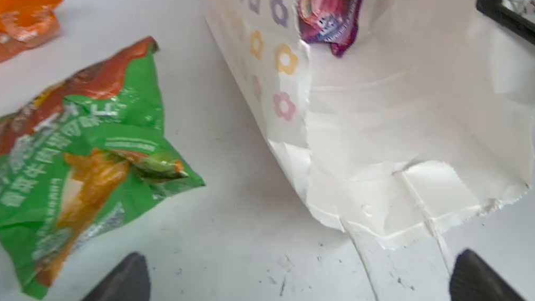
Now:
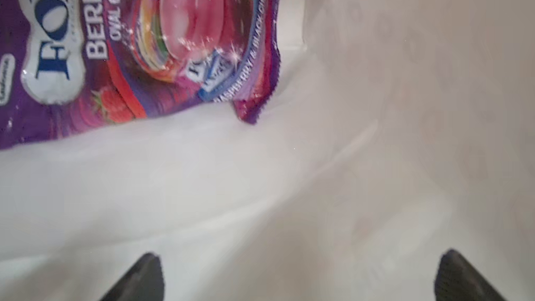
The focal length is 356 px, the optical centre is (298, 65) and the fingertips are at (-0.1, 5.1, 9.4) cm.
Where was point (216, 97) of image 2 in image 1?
[327, 38]
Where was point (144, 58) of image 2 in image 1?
[301, 10]
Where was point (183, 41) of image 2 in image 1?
[319, 7]
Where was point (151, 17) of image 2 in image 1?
out of view
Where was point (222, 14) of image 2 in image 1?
out of view
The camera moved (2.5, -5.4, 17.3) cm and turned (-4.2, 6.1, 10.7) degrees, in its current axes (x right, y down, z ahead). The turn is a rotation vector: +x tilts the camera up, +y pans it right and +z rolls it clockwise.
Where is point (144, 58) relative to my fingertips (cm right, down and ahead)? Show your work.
In image 1: (301, 10)
Lens distortion: small
Without the rotation = (301, 10) rotated by (4.2, -6.1, -10.7) degrees = (250, -13)
Shift in x = 250 − 144 = 106 px
Pixels from centre = 250 − 298 = -48 px
Depth = (focal length × move right − pixels from centre × move ahead) ÷ shift = (356 × 2.5 − (-48) × 17.3) ÷ 106 = (890 − (-830.4)) ÷ 106 = 1720.4 ÷ 106 = 16.2 cm
Right of the camera = (x − centre x) × depth ÷ focal length = (144 − 298) × 16.2 ÷ 356 = -7.0 cm
Down from the camera = (y − centre y) × depth ÷ focal length = (58 − 65) × 16.2 ÷ 356 = -0.3 cm
From the fingertips = (right, down, depth) − fingertips = (-7.0, -0.3, 16.2) − (-0.1, 5.1, 9.4) = (-6.9, -5.4, 6.8) cm
Is that point where the fingertips would close? no
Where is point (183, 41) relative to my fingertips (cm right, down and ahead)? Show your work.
In image 1: (319, 7)
Lens distortion: small
Without the rotation = (319, 7) rotated by (4.2, -6.1, -10.7) degrees = (268, -20)
Shift in x = 268 − 183 = 85 px
Pixels from centre = 268 − 298 = -30 px
Depth = (focal length × move right − pixels from centre × move ahead) ÷ shift = (356 × 2.5 − (-30) × 17.3) ÷ 85 = (890 − (-519)) ÷ 85 = 1409 ÷ 85 = 16.6 cm
Right of the camera = (x − centre x) × depth ÷ focal length = (183 − 298) × 16.6 ÷ 356 = -5.4 cm
Down from the camera = (y − centre y) × depth ÷ focal length = (41 − 65) × 16.6 ÷ 356 = -1.1 cm
From the fingertips = (right, down, depth) − fingertips = (-5.4, -1.1, 16.6) − (-0.1, 5.1, 9.4) = (-5.3, -6.2, 7.2) cm
Is that point where the fingertips would close? no
